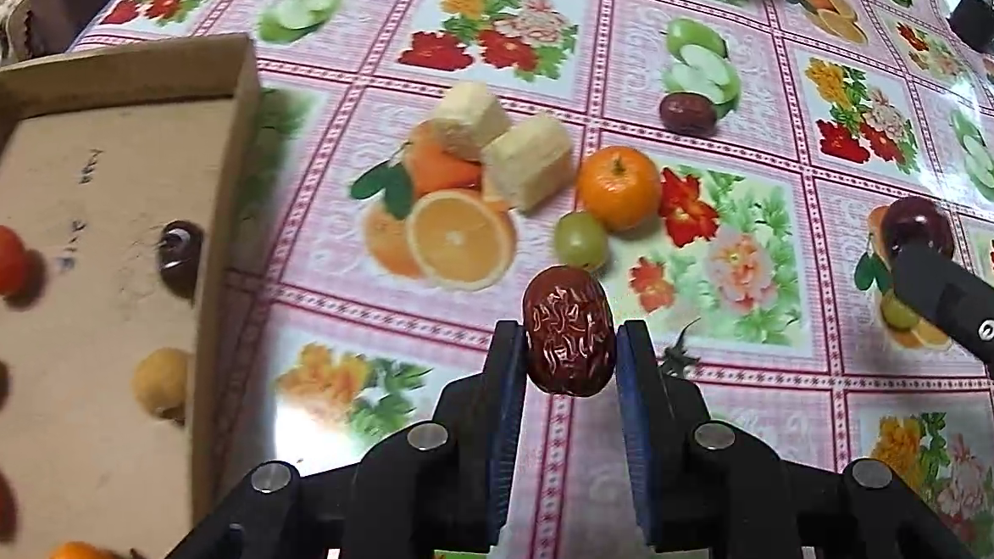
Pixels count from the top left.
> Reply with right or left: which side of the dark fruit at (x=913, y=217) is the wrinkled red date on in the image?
left
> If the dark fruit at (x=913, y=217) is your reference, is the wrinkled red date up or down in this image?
down
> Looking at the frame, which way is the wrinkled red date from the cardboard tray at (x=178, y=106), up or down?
down
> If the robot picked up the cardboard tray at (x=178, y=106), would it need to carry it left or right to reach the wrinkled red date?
right
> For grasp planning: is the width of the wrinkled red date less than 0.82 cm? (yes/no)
no
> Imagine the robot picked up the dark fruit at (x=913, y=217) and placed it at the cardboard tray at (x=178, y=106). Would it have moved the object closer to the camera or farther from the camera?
farther
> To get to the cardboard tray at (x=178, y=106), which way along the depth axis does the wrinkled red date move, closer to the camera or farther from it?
farther
